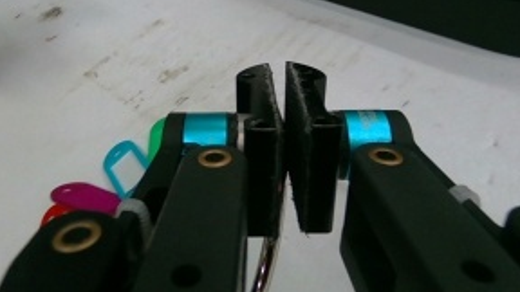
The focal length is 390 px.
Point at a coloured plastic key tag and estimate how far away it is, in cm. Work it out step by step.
Position in the image: (125, 164)
Edges: (110, 179), (143, 157)
Span in the image = √((143 − 110)² + (179 − 157)²) = 40 px
Real span ≈ 2.1 cm
Distance = focal length × real span / span in the image = 390 × 2.1 / 40 = 20.5 cm
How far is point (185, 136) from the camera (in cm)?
9.3
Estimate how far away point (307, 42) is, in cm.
24.5
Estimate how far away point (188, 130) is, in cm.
9.4
